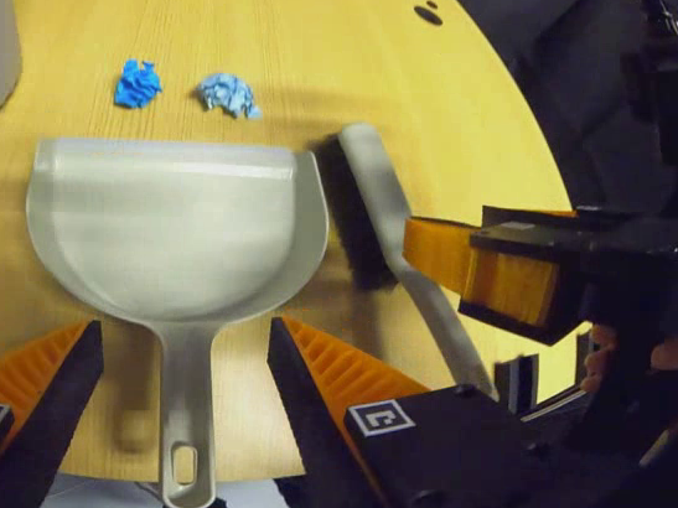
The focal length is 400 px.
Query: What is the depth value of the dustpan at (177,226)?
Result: ~247 mm
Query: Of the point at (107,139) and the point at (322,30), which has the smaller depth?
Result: the point at (107,139)
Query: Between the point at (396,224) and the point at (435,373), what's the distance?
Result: ~146 mm
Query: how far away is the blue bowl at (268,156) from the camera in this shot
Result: I don't see the blue bowl anywhere in the frame.
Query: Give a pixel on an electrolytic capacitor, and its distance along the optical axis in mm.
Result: I don't see an electrolytic capacitor.
